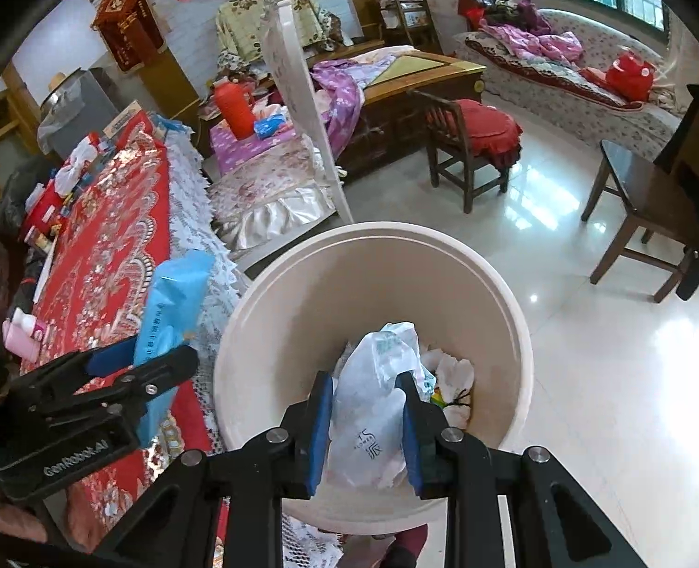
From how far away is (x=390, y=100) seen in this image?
1.19 metres

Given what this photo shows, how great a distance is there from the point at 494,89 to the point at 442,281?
2.44 metres

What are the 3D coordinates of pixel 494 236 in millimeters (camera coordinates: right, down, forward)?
(625, -218, 1125)

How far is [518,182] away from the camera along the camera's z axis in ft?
4.07

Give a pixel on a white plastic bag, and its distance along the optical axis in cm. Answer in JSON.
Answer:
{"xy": [375, 397], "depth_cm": 10.2}

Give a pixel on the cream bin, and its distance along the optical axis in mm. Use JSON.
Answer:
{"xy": [310, 304], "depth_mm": 335}

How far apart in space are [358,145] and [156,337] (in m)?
1.43

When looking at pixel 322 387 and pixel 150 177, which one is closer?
pixel 322 387

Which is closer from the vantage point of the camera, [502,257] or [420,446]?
[420,446]

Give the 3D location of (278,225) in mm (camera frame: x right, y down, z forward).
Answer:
(-202, -168, 797)

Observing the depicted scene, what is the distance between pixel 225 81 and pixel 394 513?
1471mm

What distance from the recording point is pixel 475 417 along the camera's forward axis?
0.991ft

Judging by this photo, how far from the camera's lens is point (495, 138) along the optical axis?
2.970 ft

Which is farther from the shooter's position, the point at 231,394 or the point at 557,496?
the point at 231,394

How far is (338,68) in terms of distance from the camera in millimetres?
1479

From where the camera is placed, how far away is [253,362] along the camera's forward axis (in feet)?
0.93

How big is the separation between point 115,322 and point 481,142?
3.883ft

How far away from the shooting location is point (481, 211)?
1.21m

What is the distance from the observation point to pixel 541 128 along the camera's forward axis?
1435 mm
